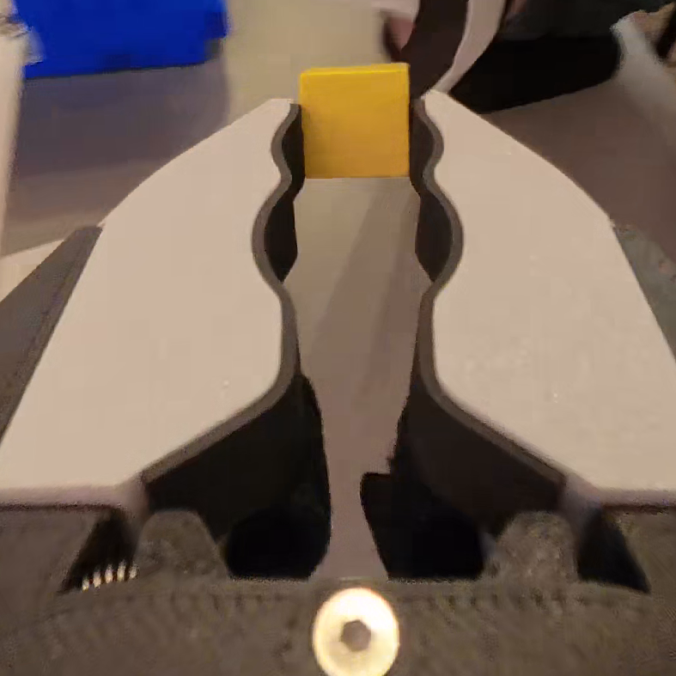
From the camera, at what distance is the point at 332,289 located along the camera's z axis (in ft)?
1.33

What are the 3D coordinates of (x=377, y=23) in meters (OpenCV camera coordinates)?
(0.031, -0.250, 0.511)

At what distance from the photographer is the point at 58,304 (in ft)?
0.28

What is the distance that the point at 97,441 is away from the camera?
0.234 feet

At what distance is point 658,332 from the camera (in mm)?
79

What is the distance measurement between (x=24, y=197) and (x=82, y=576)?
1.336ft

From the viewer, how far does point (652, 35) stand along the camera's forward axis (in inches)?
59.45

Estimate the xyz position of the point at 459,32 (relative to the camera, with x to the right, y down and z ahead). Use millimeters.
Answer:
(32, -80, 169)

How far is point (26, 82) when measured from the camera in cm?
45.9

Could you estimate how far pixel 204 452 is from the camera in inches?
2.78

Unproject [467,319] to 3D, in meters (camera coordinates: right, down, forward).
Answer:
(0.015, -0.003, 0.081)

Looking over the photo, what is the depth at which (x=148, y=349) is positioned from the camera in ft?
0.26

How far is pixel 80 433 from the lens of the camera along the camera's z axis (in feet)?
0.24
